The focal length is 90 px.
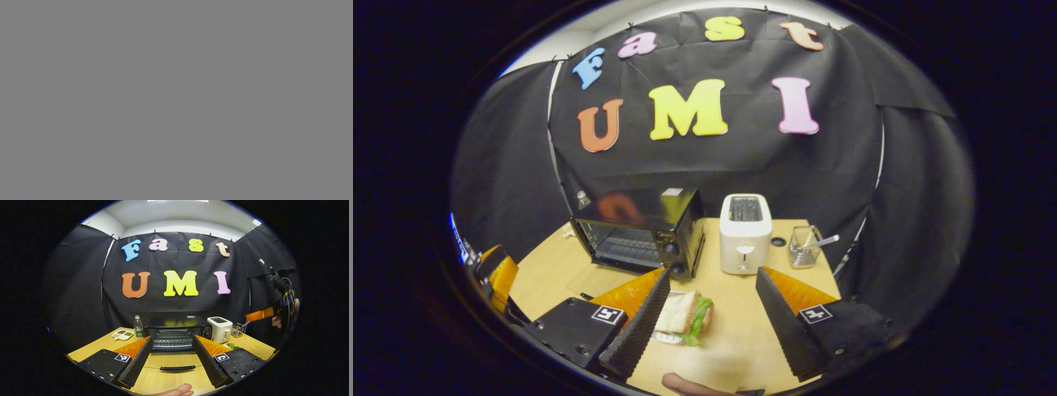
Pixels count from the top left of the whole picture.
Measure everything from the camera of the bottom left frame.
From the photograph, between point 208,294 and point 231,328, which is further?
point 208,294

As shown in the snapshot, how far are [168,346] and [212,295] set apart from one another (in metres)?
0.650

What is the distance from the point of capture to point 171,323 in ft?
1.326

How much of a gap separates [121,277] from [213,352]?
974mm

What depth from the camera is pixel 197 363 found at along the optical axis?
285 mm

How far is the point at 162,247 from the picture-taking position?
820mm

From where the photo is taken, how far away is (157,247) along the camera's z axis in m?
0.812

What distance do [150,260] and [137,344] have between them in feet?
2.991

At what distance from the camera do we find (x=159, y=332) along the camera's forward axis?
0.558m

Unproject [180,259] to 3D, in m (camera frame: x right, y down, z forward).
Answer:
(0.081, -0.480, 0.832)

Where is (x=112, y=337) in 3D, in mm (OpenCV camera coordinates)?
(-455, 318, 480)

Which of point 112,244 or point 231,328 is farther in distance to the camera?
point 112,244

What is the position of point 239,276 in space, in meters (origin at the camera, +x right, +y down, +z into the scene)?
(0.775, -0.302, 0.752)

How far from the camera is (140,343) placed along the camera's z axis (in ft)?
0.370

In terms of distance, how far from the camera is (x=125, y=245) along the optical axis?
763 mm

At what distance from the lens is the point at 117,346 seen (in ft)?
1.239

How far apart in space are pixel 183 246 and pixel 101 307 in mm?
1183

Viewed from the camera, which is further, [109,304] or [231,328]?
[109,304]

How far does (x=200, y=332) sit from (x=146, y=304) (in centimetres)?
57.6

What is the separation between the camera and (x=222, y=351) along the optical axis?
79mm

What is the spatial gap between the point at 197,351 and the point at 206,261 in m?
0.980
